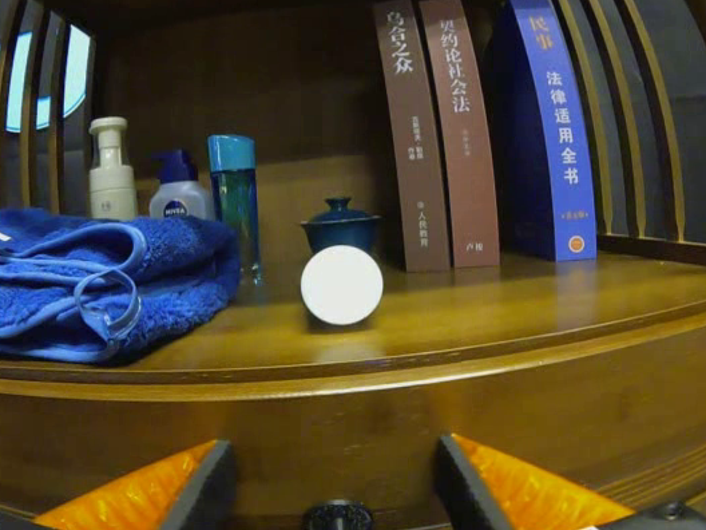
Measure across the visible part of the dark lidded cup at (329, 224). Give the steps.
True size: about 6.6 cm
Endpoints: (302, 224), (379, 224)
Size in pixels = 379 - 302 = 77 px
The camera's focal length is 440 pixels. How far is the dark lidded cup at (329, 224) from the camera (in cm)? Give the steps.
Depth = focal length * true size / size in pixels = 440 * 6.6 / 77 = 37.7 cm
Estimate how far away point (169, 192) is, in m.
0.38
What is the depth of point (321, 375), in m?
0.14
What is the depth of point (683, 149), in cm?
57.3
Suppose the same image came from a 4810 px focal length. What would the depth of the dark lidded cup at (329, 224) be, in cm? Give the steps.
Depth = focal length * true size / size in pixels = 4810 * 6.6 / 77 = 412.3 cm
